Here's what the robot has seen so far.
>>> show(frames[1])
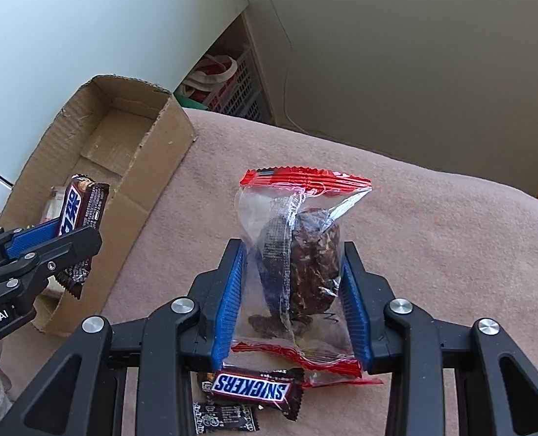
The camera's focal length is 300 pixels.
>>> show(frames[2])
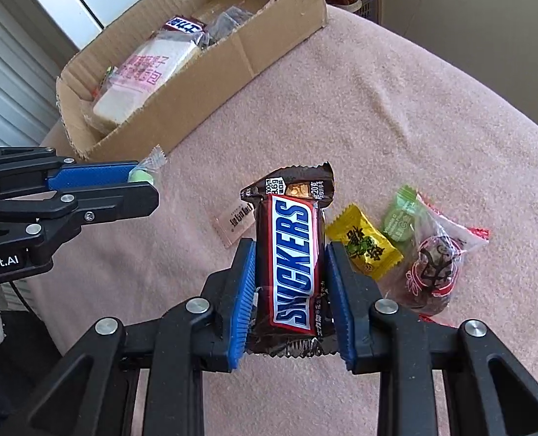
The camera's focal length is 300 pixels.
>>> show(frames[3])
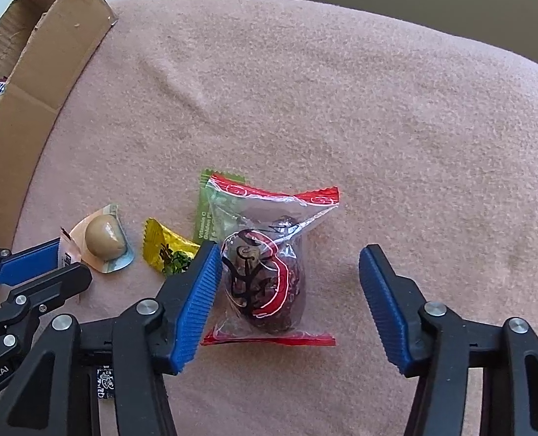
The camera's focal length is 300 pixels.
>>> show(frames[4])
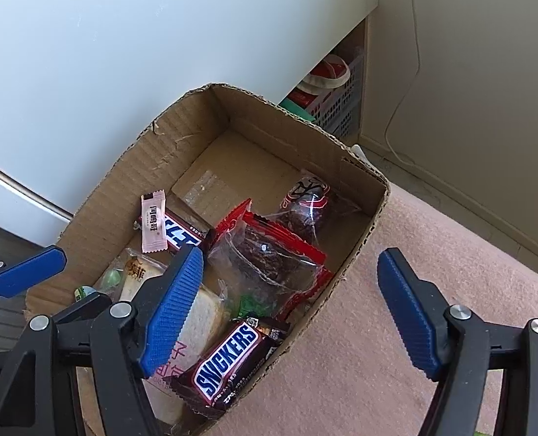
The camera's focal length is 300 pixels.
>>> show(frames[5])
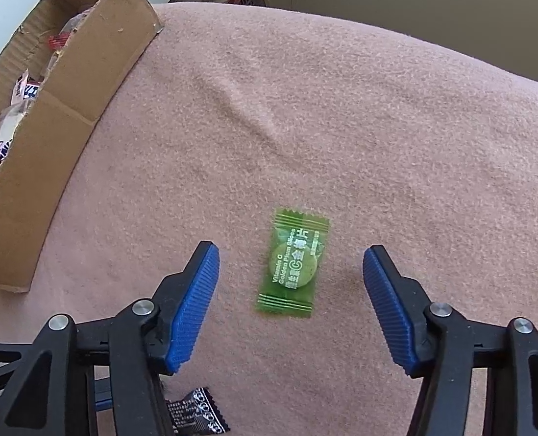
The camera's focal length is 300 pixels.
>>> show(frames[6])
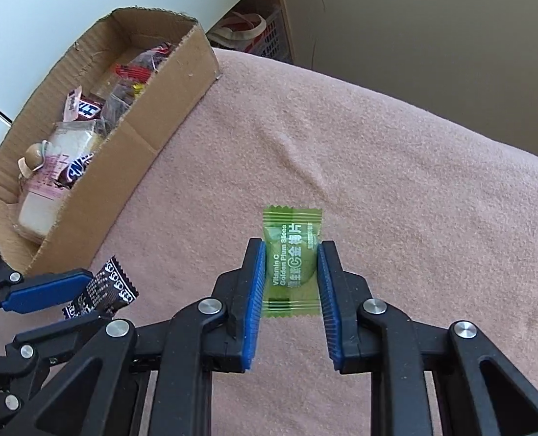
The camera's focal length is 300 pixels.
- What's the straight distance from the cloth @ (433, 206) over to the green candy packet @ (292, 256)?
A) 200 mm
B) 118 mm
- B
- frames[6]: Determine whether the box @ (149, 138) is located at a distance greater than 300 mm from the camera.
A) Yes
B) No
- B
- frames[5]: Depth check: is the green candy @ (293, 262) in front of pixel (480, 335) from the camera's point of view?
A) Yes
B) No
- B
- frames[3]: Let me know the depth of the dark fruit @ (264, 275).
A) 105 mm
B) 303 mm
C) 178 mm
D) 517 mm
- A
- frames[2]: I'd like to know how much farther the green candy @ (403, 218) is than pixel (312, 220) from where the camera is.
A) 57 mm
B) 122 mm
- A
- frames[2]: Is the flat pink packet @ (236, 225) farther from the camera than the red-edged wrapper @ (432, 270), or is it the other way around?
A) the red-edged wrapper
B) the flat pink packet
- B
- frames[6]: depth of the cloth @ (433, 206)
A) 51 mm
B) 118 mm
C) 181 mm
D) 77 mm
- C
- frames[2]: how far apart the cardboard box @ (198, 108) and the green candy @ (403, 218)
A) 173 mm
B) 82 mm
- A
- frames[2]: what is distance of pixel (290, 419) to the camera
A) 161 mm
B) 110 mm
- A
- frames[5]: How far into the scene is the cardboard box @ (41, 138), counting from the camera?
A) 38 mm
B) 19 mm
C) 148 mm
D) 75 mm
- C
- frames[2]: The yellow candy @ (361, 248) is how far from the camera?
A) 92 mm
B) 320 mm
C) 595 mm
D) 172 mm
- D
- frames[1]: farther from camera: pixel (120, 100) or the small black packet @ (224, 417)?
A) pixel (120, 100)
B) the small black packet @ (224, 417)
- A
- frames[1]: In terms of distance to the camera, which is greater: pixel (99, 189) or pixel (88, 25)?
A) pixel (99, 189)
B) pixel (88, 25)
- B
